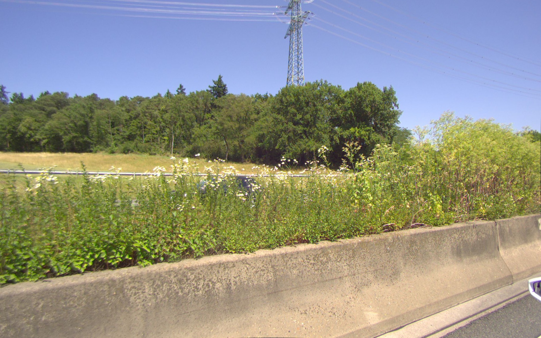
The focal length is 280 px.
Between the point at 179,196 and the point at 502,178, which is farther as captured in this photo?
the point at 502,178

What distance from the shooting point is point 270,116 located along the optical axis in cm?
6417

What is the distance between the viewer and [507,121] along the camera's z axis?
5.26 metres

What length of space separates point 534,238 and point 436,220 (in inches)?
109

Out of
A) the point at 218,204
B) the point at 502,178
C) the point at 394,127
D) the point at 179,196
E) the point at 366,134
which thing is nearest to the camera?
the point at 179,196

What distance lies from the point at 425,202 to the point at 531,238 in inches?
104

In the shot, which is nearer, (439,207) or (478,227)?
(439,207)

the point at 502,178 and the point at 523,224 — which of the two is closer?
the point at 523,224

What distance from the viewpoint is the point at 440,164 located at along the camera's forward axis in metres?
4.60

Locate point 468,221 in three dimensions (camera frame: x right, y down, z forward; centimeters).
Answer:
(285, 71, 403)

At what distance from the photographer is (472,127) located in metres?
5.32

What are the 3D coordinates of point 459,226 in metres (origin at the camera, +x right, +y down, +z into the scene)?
(2.61, 0.74, 3.87)

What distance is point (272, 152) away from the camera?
225 ft

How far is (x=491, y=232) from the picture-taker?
418cm

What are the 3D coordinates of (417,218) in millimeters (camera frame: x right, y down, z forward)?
(1968, 628, 3775)

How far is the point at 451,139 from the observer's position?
417 centimetres

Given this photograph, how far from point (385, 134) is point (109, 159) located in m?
66.0

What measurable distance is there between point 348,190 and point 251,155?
66574 mm

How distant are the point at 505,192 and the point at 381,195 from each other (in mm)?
2995

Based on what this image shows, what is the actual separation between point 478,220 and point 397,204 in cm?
131

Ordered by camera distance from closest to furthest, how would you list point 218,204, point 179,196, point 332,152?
point 179,196
point 218,204
point 332,152

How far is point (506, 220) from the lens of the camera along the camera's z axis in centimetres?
454

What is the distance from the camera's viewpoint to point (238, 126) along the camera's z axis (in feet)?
224
